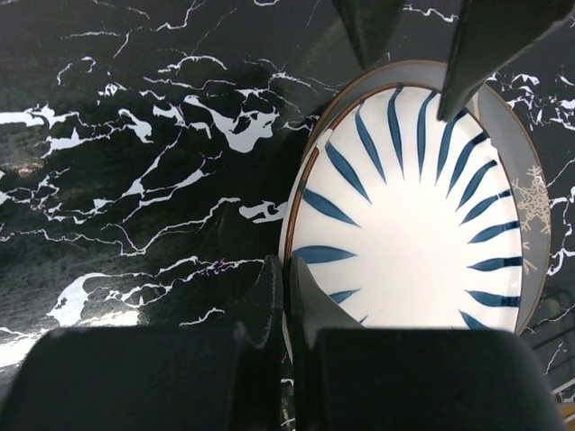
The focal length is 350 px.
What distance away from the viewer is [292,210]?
6.01 inches

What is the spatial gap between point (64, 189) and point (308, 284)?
15.1cm

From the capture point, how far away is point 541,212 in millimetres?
266

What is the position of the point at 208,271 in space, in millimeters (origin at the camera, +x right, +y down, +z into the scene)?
(-47, 34, 211)

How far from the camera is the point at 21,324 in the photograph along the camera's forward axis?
0.583 feet

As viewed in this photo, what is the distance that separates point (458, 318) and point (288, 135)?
16.1 cm

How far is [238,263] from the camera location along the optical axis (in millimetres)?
218

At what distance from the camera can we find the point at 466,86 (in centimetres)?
11.3

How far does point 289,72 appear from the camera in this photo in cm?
23.5

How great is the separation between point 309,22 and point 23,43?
168 mm

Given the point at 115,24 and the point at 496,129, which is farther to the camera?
the point at 496,129

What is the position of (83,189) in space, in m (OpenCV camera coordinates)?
(-0.110, -0.014, 0.190)

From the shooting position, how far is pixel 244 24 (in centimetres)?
22.6

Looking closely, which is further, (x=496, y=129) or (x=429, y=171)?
(x=496, y=129)

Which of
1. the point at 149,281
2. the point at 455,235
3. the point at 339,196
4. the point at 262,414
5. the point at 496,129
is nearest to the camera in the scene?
the point at 262,414

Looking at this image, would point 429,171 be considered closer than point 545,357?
Yes

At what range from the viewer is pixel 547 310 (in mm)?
312

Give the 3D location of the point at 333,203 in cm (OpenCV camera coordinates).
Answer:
(2.3, -0.6, 17.4)

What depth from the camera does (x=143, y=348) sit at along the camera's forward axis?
0.032 meters

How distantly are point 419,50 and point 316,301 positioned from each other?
0.254 meters

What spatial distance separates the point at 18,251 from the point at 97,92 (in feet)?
0.305

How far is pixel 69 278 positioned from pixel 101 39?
0.132 metres

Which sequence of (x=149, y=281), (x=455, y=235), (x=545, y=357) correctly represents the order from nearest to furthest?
(x=149, y=281) → (x=455, y=235) → (x=545, y=357)
